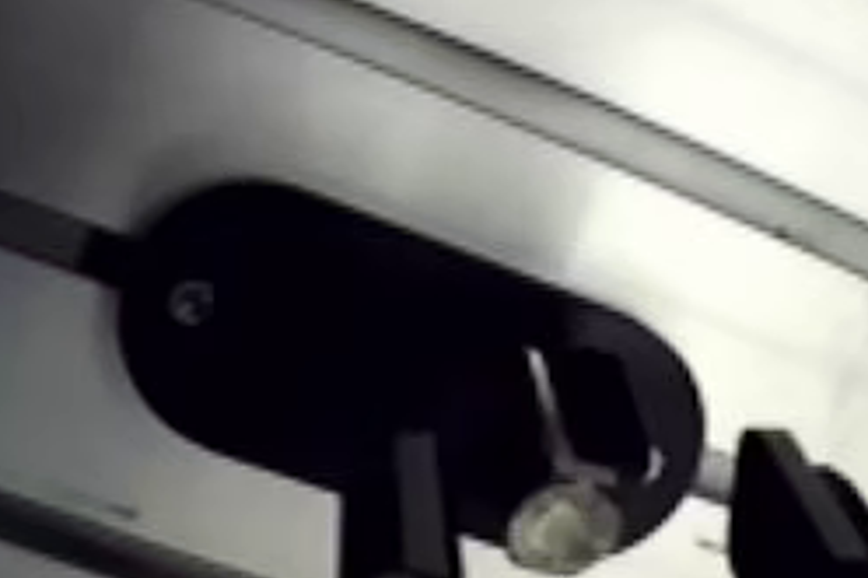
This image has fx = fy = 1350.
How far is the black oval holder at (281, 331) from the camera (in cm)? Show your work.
True size ≈ 10.4 cm
Opposite edges: (124, 273), (696, 473)
Apparent size = √((696 − 124)² + (473 − 273)²) = 606 px
Depth = focal length × true size / apparent size = 1350 × 10.4 / 606 = 23.2 cm
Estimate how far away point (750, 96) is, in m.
0.227
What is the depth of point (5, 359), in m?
0.223
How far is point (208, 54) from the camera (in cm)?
21.4
